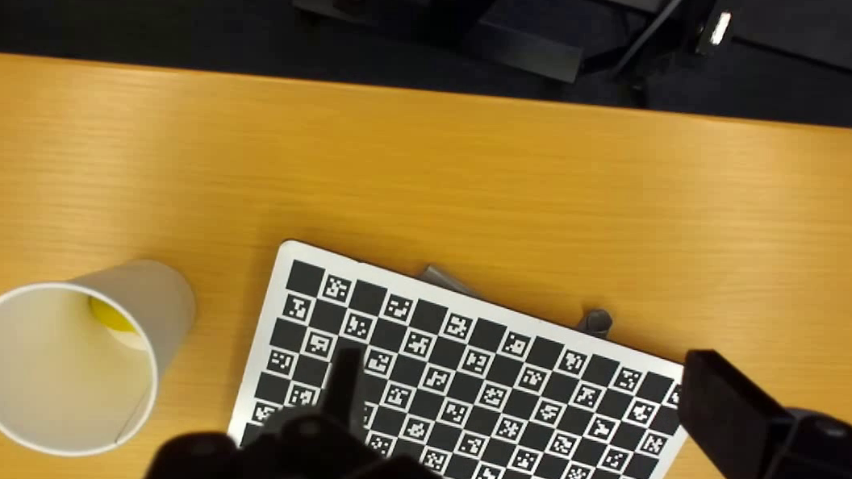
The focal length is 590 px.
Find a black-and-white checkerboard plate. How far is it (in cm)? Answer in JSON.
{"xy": [527, 406], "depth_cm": 39.6}
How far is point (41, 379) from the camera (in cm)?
31.8
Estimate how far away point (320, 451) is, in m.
0.107
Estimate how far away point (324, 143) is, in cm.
36.0
